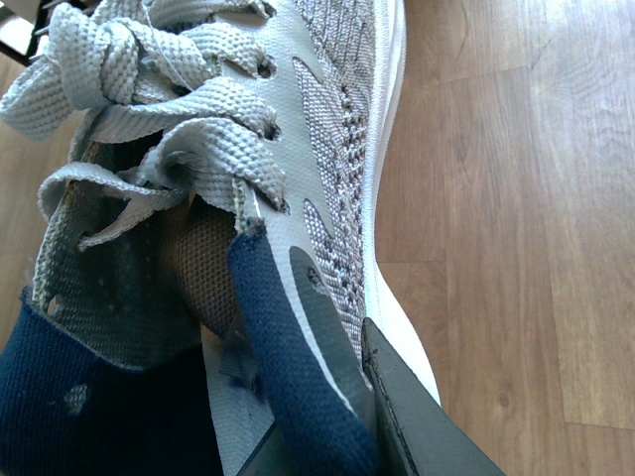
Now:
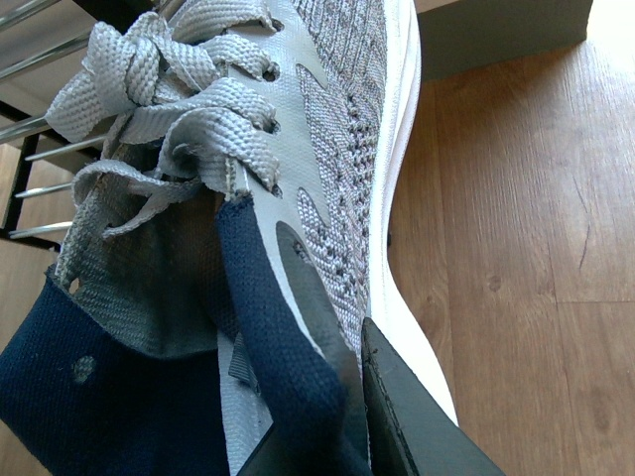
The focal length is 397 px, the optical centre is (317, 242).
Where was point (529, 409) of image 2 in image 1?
[530, 416]
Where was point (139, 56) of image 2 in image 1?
moved
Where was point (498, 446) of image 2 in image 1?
[497, 455]
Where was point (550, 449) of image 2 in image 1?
[551, 459]
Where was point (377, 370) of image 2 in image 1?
on the gripper
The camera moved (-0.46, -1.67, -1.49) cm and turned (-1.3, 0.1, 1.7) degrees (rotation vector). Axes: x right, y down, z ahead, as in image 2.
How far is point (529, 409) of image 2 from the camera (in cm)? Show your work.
In image 1: (530, 416)
Lens distortion: small
Without the rotation = (530, 416) rotated by (1.3, -0.1, -1.7) degrees = (532, 399)
Shift in y = 399 - 409 = -10 px
Pixels from centre = 399 - 242 = 157 px
Depth = (focal length * move down - pixels from centre * move ahead) / shift = (397 * (-1.67) - 157 * (-1.49)) / (-10) = (-662.99 - (-233.93)) / (-10) = -429.06 / (-10) = 42.9 cm
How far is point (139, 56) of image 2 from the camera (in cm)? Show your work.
In image 1: it moved, so can't triangulate
Depth ~ 8.3 cm
